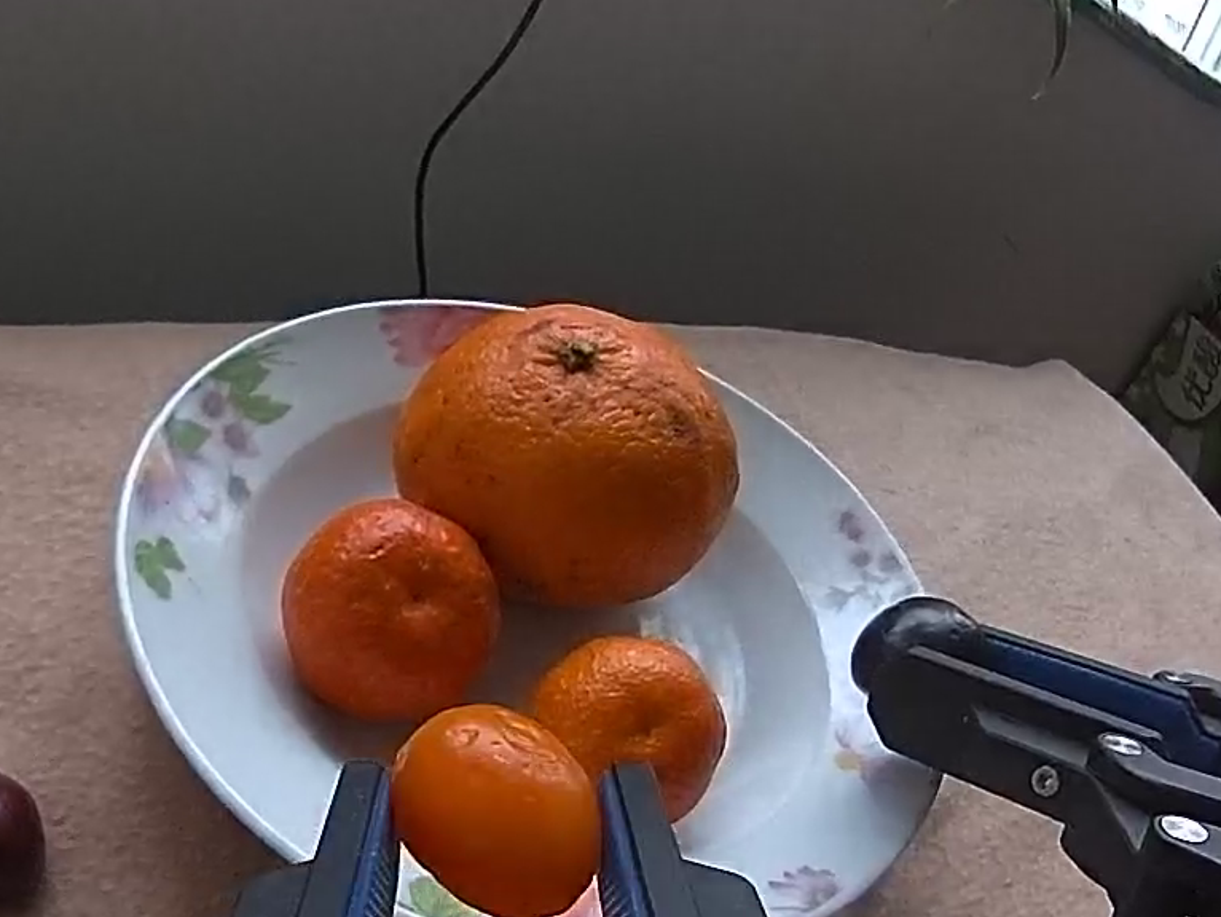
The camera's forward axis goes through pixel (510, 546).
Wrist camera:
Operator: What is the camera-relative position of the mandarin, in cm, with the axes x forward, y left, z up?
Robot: 10.6, 0.0, -3.0
